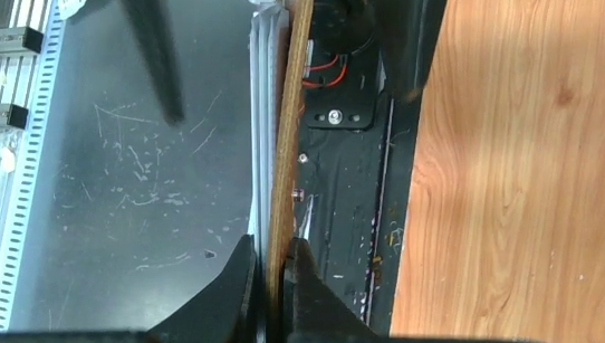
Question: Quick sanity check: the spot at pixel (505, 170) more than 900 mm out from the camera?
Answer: No.

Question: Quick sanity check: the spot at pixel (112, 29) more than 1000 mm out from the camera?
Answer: No.

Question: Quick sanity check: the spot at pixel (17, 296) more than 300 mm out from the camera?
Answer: Yes.

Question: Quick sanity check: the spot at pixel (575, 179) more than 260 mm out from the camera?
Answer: Yes.

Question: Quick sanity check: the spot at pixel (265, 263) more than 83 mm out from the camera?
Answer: Yes.

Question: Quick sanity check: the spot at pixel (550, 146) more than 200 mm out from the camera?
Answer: Yes.

